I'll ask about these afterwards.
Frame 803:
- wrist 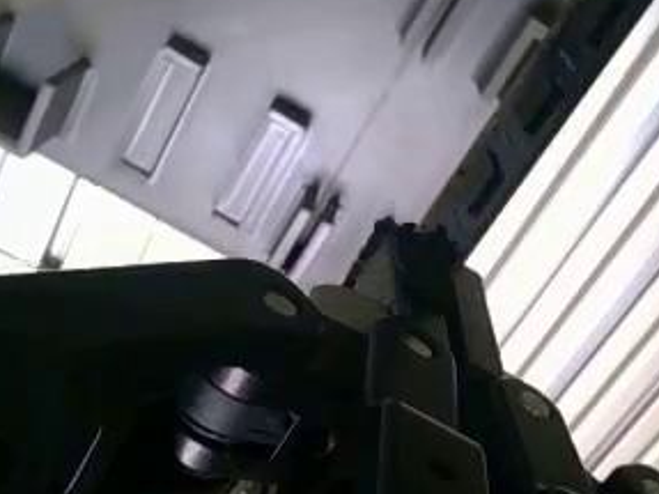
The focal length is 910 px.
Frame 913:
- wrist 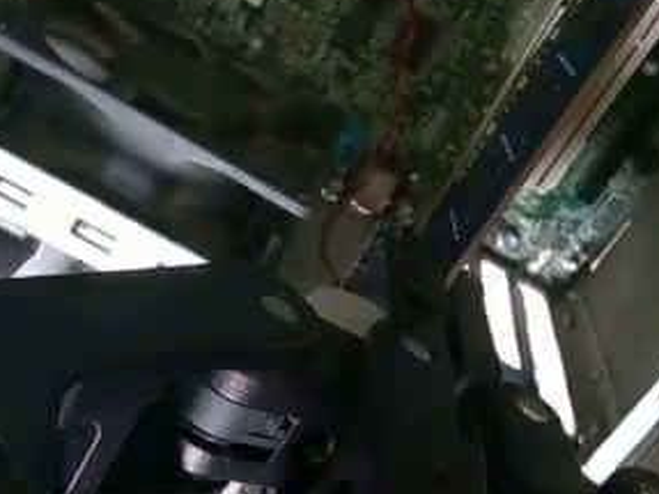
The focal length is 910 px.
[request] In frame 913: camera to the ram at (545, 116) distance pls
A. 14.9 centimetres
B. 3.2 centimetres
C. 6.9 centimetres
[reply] A. 14.9 centimetres
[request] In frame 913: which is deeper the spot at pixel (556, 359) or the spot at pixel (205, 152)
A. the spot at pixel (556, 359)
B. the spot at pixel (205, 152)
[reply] A. the spot at pixel (556, 359)
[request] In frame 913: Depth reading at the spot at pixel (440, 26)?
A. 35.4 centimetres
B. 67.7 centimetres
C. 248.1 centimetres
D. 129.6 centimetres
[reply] A. 35.4 centimetres
